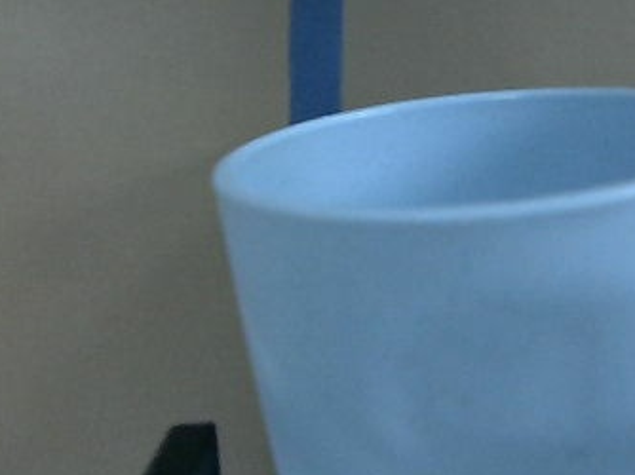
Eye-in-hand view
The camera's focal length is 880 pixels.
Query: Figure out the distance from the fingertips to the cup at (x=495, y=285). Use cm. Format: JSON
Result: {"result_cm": 3.9}
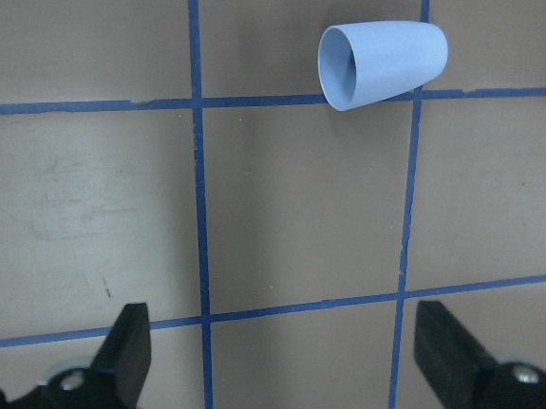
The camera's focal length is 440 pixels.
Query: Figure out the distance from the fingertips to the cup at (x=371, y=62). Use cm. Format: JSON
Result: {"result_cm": 29.4}
